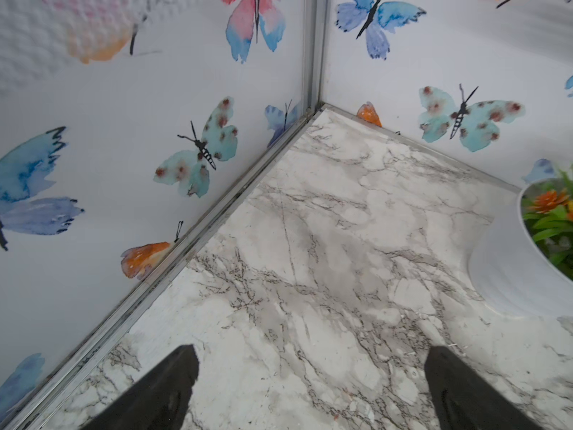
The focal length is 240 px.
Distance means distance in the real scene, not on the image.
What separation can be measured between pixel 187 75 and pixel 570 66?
0.47 metres

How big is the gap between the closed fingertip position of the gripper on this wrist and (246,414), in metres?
0.21

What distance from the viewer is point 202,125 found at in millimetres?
343

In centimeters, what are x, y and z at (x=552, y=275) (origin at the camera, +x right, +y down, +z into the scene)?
(23.2, 4.9, 18.7)

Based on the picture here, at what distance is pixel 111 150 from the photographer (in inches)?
10.43

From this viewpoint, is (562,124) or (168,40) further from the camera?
(562,124)

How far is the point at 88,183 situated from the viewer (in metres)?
0.26

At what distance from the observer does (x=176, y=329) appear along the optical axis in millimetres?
286

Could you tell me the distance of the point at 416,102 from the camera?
0.41m

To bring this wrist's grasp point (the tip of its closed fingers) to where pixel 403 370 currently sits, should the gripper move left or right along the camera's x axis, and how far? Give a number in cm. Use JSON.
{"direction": "right", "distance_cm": 12.0}

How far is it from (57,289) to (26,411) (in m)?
0.12

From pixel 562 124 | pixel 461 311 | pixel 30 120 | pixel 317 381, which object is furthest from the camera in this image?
pixel 562 124

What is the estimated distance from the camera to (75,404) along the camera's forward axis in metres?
0.26

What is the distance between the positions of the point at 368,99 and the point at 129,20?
379 millimetres

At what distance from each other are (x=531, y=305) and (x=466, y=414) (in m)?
0.26

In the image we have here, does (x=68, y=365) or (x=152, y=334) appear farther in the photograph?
(x=68, y=365)

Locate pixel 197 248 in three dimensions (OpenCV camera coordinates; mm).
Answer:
(-118, 43, 338)

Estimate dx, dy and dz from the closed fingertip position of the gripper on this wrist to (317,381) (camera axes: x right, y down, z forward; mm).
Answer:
(25, 114, 158)

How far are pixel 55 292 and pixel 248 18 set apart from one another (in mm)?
374

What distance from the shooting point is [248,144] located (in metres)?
0.44

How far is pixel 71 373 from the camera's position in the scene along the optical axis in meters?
0.30

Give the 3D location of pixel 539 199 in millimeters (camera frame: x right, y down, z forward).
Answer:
(246, -15, 210)

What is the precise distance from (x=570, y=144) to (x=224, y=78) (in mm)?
501

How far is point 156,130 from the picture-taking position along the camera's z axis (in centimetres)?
29.4

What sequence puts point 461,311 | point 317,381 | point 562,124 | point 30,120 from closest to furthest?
point 30,120 < point 317,381 < point 461,311 < point 562,124

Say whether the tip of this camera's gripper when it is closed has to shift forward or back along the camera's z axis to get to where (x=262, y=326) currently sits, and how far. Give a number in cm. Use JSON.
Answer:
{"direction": "forward", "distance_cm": 18.8}

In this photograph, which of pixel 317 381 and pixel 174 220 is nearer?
pixel 317 381
